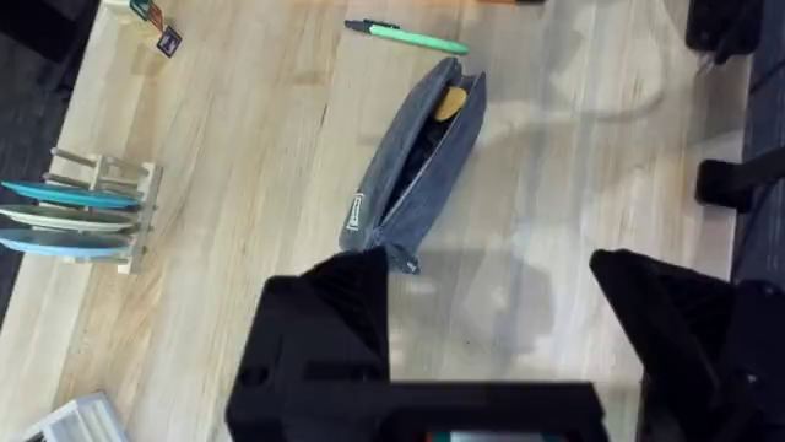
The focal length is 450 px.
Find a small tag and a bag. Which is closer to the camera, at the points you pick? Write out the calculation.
Small tag: pixel (352, 226), depth ≈ 44.6 cm
Bag: pixel (399, 200), depth ≈ 39.8 cm
Compare the depths: 39.8 < 44.6
Closer: bag
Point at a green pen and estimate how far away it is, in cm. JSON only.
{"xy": [377, 28], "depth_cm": 51.4}
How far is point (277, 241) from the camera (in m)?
0.496
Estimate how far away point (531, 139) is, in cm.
48.9
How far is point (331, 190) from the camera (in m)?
0.500
